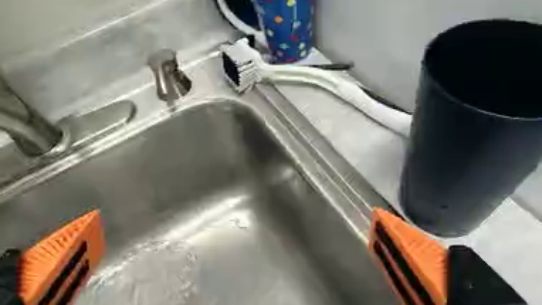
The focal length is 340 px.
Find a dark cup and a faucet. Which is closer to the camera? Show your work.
Dark cup: pixel (508, 87), depth ≈ 23.3 cm
Faucet: pixel (170, 80), depth ≈ 47.9 cm
Depths: 23.3 < 47.9
Answer: dark cup
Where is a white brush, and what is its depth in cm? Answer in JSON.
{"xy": [246, 68], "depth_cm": 44.1}
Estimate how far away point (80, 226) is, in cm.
15.8
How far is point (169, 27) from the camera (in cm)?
52.9
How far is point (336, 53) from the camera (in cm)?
46.1
